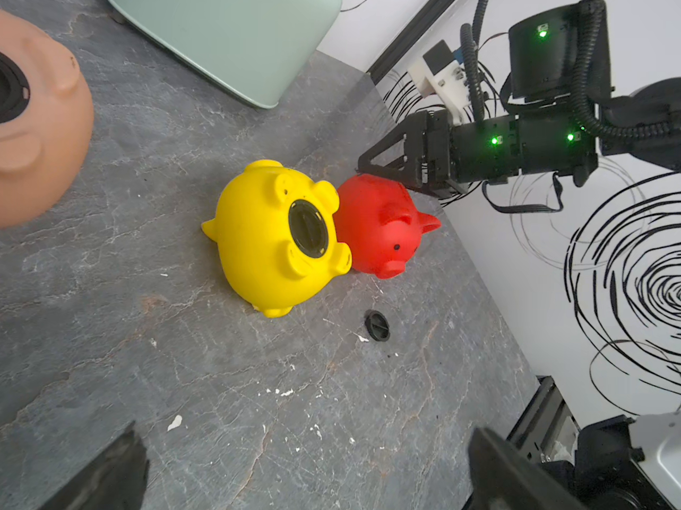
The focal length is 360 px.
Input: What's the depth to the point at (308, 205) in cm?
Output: 29.0 cm.
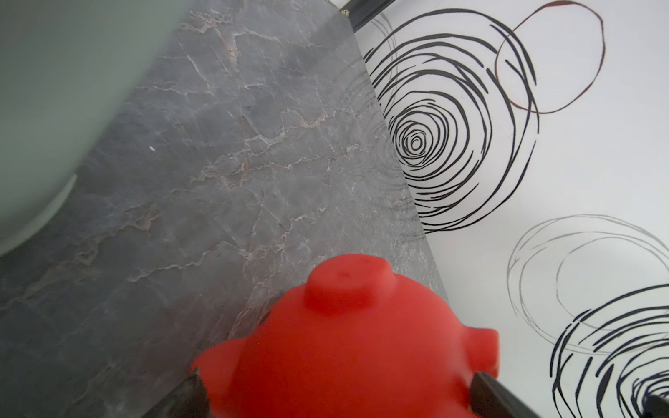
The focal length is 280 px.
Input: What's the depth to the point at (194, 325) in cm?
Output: 12.5 cm.
